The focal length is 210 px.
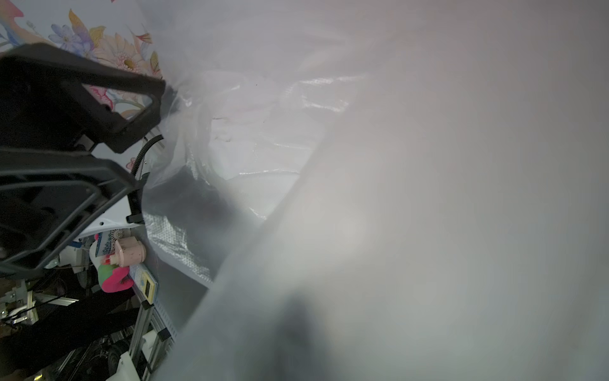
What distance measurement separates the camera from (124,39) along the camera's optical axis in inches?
19.52

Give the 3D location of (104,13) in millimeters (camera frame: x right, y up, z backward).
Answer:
(-412, 335, -451)

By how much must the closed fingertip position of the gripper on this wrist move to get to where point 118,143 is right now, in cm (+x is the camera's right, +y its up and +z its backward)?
(-12.3, 7.5, -5.1)

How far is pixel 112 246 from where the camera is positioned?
2.231ft

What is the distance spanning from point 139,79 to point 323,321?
274 mm

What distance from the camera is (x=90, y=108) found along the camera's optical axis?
0.422 ft

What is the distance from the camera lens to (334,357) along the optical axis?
0.813 ft

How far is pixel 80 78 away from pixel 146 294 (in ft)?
2.550

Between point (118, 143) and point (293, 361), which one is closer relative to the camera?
point (293, 361)

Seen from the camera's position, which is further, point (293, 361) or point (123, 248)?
point (123, 248)

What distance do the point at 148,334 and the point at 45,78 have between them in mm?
859

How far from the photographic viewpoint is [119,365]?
0.761 metres

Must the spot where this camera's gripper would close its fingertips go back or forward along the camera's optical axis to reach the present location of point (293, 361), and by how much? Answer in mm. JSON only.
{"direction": "back", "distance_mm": 35}

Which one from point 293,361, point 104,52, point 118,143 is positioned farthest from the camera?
point 104,52

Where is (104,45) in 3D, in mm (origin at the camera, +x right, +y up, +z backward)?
(-435, 286, -478)

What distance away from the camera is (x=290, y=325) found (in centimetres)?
7.2

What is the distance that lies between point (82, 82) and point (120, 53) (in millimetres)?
544

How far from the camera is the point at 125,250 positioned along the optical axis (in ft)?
2.095

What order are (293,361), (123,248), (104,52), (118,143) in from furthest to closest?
(123,248) → (104,52) → (118,143) → (293,361)

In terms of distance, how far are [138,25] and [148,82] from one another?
1.818 feet

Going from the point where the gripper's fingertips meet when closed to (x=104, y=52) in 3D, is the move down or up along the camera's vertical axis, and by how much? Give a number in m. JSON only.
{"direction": "up", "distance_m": 0.326}

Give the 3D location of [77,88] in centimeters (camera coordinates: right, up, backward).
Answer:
(-12.7, 5.1, -12.2)

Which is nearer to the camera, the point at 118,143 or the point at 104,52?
the point at 118,143

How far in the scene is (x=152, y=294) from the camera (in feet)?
2.164

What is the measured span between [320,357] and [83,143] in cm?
18.5

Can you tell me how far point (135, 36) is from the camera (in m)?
0.507

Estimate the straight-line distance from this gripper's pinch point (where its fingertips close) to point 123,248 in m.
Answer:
0.765
